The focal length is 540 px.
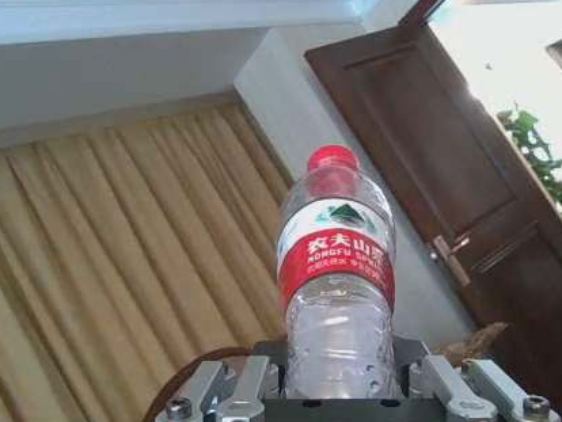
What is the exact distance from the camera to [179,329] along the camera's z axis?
2.46 m

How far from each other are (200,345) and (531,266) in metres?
1.55

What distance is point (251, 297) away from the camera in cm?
273.2

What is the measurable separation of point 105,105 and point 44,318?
37.60 inches

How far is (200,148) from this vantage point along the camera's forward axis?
9.948 feet

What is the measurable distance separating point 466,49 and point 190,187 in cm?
167.8

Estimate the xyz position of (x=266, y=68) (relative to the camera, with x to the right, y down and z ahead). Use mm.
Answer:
(-67, -691, 2626)

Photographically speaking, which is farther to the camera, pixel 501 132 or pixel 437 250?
pixel 501 132

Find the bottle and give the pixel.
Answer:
[337,291]

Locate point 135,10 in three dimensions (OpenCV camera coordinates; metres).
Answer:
(-0.559, -0.771, 2.108)

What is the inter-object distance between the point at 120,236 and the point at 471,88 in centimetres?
183.5

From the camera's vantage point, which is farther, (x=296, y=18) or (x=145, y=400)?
(x=296, y=18)

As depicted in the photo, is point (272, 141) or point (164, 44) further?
point (272, 141)

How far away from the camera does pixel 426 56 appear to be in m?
2.67

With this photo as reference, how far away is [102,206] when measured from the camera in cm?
256.5

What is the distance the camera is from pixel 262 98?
8.855 feet

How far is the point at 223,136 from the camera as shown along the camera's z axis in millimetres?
3163

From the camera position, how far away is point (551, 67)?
3272mm
